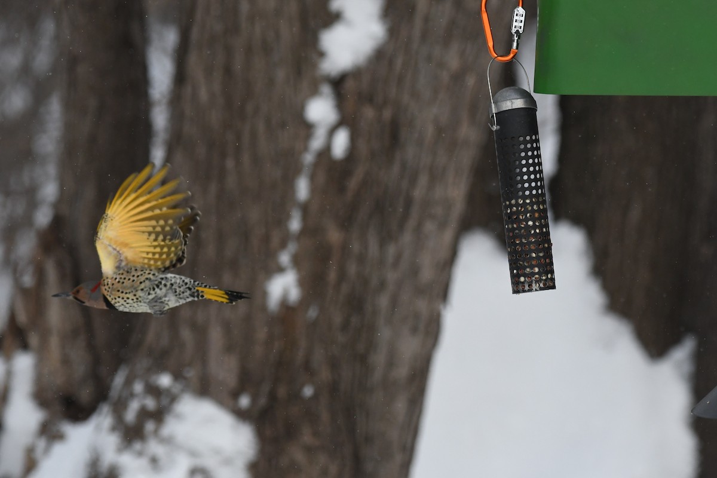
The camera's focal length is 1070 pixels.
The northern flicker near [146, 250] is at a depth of 1.66 meters.
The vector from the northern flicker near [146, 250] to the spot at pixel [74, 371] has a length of 0.44 meters.
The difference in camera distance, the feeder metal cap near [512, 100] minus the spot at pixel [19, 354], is -0.49 meters.
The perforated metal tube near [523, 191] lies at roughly 1.51 meters from the camera.
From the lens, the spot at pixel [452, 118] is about 1.90 meters away.
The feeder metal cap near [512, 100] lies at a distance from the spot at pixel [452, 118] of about 0.43 meters.
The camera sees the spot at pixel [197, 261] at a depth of 1.89 meters.
